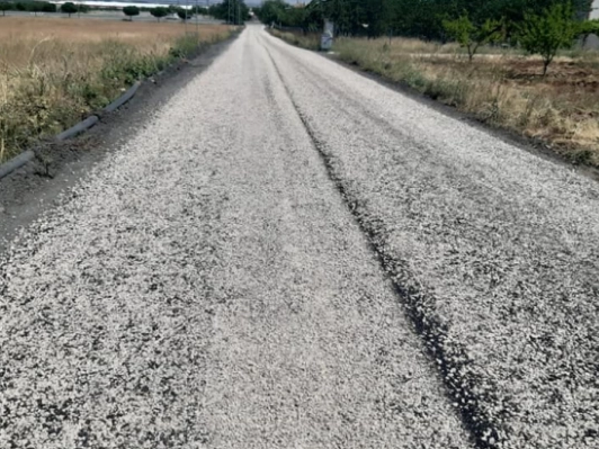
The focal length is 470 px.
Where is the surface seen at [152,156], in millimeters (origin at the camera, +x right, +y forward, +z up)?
(-2142, 6766, 983)

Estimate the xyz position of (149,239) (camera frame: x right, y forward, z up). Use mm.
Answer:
(-1371, 4233, -133)

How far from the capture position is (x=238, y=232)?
4.49m

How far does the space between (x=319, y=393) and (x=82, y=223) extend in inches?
122

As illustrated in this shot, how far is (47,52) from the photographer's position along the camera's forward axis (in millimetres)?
14543

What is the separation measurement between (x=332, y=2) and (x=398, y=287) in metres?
64.4

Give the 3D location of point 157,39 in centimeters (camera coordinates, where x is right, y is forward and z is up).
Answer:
(-912, 2974, 1181)

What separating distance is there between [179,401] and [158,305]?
96cm

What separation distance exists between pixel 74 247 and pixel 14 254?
0.46 metres

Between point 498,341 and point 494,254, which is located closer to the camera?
point 498,341

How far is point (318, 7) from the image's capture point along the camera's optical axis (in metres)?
69.2

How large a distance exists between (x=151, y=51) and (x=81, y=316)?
19698 millimetres

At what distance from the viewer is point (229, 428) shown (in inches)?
89.9

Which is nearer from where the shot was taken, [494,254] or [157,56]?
[494,254]

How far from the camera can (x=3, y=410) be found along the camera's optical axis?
2.29 meters

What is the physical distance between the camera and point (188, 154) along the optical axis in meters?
6.90

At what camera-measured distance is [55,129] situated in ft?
24.4

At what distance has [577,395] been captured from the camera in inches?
104

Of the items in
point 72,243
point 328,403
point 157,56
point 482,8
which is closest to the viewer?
point 328,403

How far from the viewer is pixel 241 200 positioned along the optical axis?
525cm

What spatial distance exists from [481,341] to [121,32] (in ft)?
154

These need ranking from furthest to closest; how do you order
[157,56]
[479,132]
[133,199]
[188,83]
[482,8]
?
[482,8] > [157,56] > [188,83] > [479,132] > [133,199]
